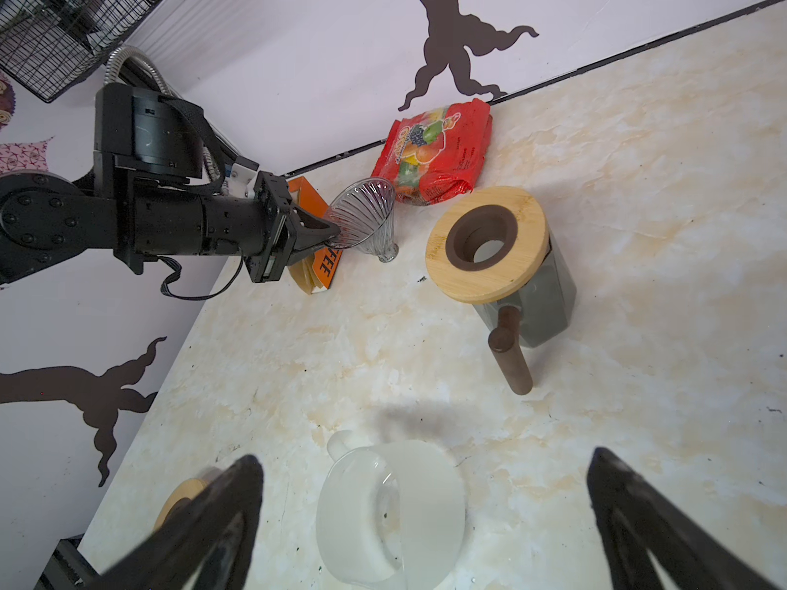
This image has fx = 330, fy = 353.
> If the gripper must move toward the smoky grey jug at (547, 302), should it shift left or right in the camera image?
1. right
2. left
1. right
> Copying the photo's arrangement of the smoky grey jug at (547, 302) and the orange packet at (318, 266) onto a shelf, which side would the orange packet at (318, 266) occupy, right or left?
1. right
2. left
2. left
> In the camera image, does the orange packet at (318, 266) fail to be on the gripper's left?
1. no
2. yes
1. no
